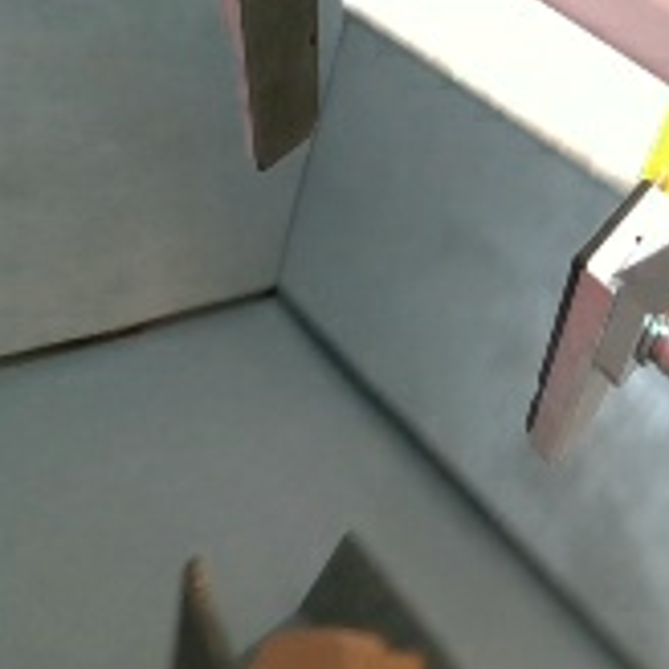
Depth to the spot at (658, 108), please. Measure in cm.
52.8 cm
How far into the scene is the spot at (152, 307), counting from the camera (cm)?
45.6 cm
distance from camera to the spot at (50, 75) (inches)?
16.9 in
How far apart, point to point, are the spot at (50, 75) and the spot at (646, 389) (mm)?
415 mm
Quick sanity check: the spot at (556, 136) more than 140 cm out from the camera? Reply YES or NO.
NO
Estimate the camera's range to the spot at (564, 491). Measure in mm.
396 mm
